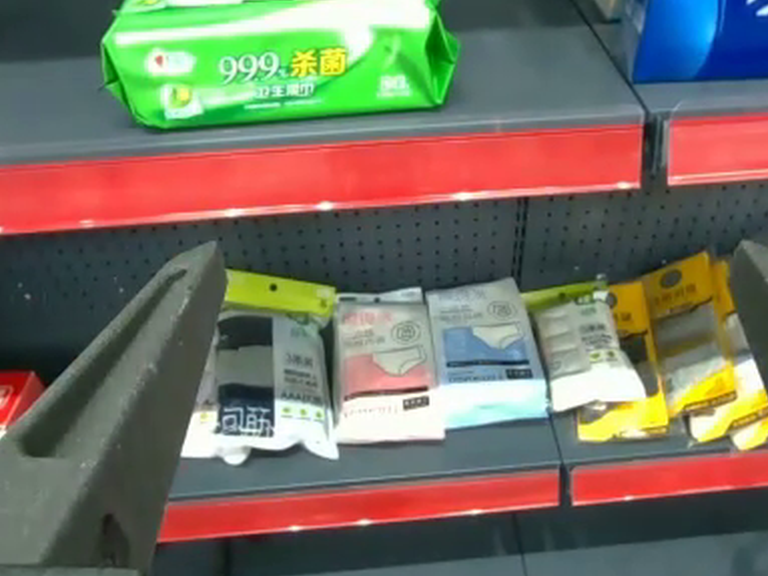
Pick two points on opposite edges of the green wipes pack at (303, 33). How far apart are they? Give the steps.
True size ≈ 18.7 cm
Edge pixels: (101, 50), (441, 23)
Size in pixels = sqrt((441 - 101)^2 + (50 - 23)^2) = 341 px
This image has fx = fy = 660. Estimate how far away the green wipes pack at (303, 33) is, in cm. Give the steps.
Depth = focal length * true size / size in pixels = 660 * 18.7 / 341 = 36.2 cm
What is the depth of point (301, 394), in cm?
72.8
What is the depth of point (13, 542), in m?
0.068
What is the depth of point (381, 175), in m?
0.390
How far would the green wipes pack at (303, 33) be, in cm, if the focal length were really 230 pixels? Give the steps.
Depth = focal length * true size / size in pixels = 230 * 18.7 / 341 = 12.6 cm
